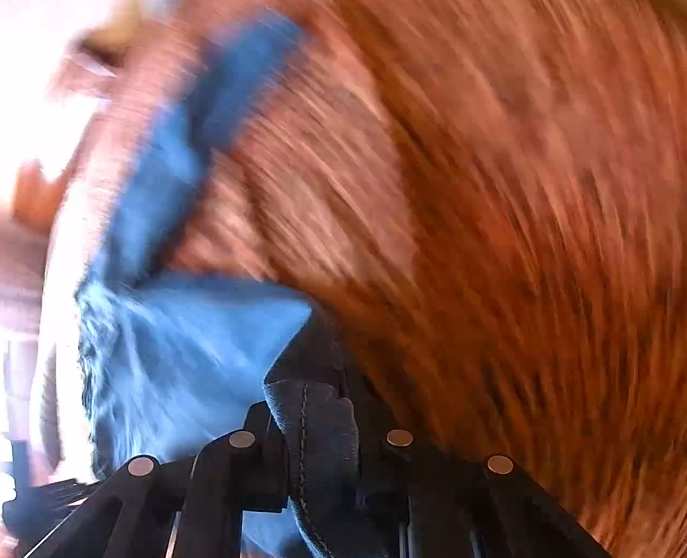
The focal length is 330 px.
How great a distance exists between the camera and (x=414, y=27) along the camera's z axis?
178mm

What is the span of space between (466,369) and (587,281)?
6.7 cm

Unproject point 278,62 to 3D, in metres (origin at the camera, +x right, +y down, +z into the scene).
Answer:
(-0.053, -0.194, 0.248)

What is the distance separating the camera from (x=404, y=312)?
0.158m

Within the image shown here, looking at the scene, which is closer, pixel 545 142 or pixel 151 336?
pixel 545 142

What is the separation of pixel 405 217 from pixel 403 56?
11.5 cm

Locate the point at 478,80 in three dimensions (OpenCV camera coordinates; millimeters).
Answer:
(77, -109, 150)

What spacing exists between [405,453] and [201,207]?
10.43 inches

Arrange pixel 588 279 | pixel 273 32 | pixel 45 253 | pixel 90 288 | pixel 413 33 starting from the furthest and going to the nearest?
pixel 45 253 > pixel 90 288 > pixel 273 32 > pixel 413 33 > pixel 588 279

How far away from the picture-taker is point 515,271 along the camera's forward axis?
0.433 feet

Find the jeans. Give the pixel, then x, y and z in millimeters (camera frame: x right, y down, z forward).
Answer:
[178,349], at (-134, 58, 244)

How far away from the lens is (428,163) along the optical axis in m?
0.162

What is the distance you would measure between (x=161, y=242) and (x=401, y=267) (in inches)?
10.01

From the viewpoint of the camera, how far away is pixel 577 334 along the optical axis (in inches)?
4.43

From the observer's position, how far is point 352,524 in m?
0.067

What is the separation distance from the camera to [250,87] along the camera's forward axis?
26.4 cm

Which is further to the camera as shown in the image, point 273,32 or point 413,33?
point 273,32

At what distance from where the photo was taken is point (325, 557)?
0.202 feet

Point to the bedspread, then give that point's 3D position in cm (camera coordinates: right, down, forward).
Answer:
(524, 187), at (8.4, -4.2, 13.3)
